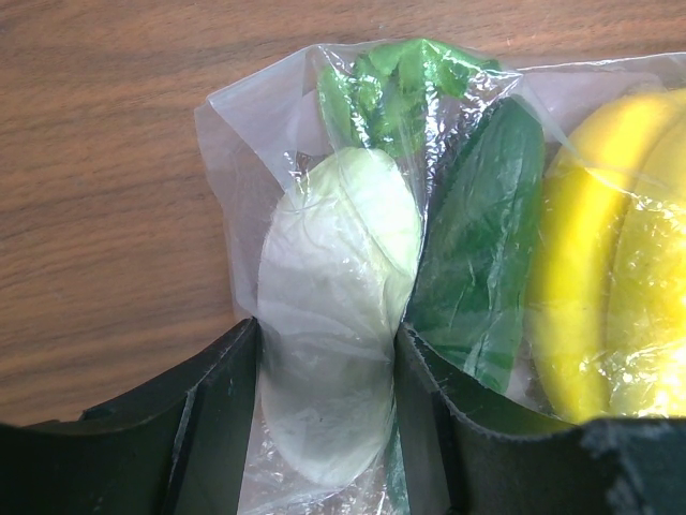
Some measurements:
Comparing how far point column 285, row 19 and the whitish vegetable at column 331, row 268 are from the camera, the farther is point column 285, row 19.
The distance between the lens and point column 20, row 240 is 16.8 centimeters.
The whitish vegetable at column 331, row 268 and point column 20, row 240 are 13.6 centimeters apart.
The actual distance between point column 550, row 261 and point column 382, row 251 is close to 6.1 centimeters.
